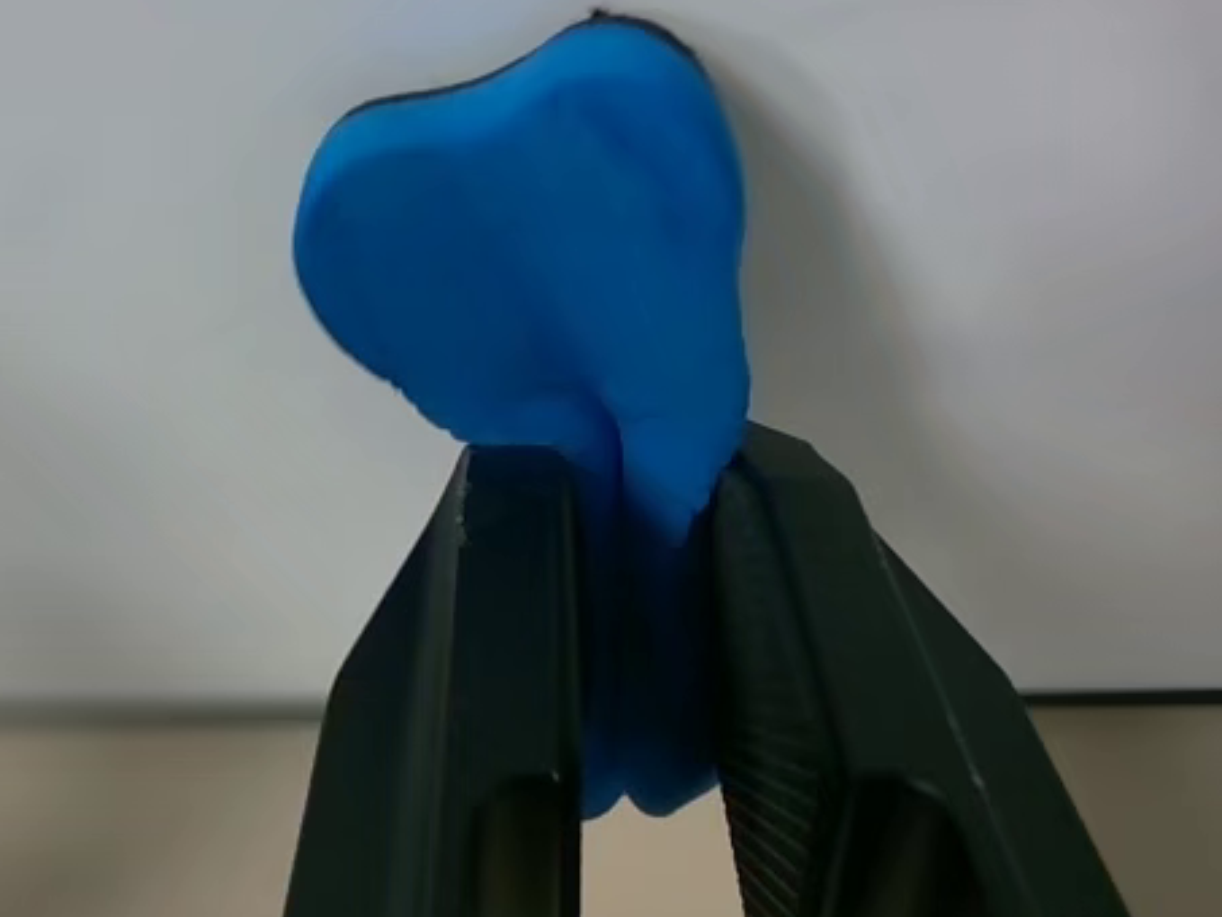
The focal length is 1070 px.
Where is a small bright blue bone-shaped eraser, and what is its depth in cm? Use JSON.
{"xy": [519, 238], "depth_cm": 8.4}
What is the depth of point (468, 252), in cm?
8.5
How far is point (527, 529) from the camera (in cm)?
7.2
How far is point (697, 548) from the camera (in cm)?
8.1
